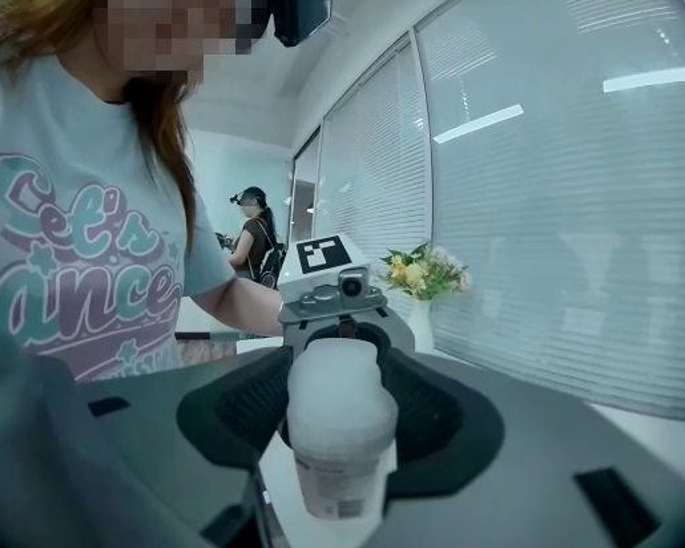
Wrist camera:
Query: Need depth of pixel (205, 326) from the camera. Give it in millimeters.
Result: 2253 millimeters
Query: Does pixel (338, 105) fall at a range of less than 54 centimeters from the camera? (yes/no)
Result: No
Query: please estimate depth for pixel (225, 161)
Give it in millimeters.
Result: 2048 millimeters
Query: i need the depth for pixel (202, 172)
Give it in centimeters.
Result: 197.0 centimeters
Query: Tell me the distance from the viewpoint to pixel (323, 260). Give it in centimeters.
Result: 20.2 centimeters
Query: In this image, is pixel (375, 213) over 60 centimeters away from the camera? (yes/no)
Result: Yes
